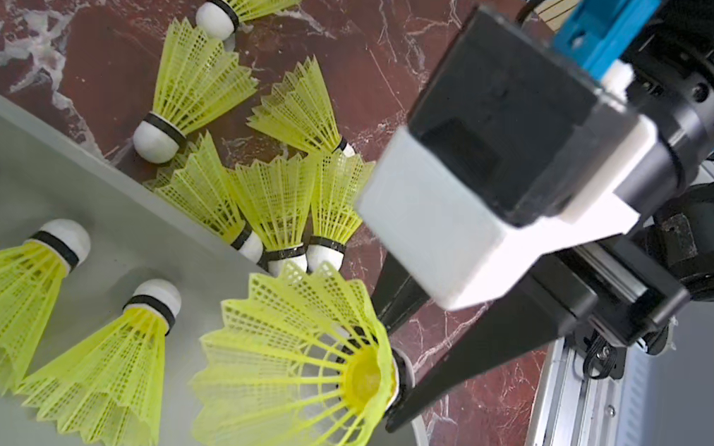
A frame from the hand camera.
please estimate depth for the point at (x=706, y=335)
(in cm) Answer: The point at (x=706, y=335) sits about 54.9 cm away.
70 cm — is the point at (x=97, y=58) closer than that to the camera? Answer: Yep.
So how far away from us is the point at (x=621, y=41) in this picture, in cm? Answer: Close to 8.4 cm.
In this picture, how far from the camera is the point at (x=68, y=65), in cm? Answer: Approximately 30.3 cm.
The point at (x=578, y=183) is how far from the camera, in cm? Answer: I'd say 8.0 cm.
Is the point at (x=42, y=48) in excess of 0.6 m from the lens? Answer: Nope.
